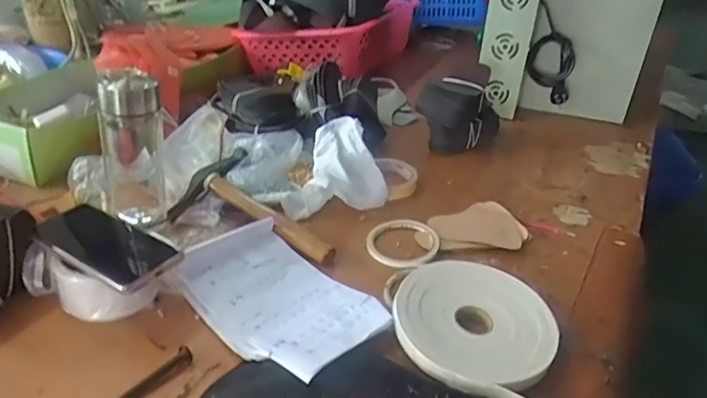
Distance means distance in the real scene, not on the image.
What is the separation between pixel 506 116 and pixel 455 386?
68.0cm

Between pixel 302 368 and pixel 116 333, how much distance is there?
20.0cm

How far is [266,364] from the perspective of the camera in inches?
19.46

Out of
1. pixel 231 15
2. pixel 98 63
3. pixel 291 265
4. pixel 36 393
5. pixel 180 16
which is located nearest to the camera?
pixel 36 393

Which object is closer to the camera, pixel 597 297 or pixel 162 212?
pixel 597 297

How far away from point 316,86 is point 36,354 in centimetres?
51.9

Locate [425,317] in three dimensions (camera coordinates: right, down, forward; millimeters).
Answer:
(72, 119, 538)

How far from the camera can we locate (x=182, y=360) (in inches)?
20.13

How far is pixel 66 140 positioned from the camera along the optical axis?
2.616ft

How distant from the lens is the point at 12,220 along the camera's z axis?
555 mm

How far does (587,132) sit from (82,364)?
3.000 feet

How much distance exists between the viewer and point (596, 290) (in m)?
0.610

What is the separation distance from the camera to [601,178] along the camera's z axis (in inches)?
34.07

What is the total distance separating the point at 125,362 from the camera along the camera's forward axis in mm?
506

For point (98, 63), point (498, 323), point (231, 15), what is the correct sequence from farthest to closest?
point (231, 15) → point (98, 63) → point (498, 323)

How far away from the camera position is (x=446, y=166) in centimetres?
84.8

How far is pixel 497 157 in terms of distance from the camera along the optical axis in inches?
35.10

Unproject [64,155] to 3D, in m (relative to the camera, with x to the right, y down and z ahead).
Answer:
(-0.433, -0.065, 0.805)

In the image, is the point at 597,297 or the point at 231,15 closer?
the point at 597,297

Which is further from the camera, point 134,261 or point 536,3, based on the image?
point 536,3

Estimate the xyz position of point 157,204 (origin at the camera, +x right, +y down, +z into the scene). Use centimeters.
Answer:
(-25.2, 0.7, 69.1)

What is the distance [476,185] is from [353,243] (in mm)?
234

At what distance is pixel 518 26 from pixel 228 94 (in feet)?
1.718
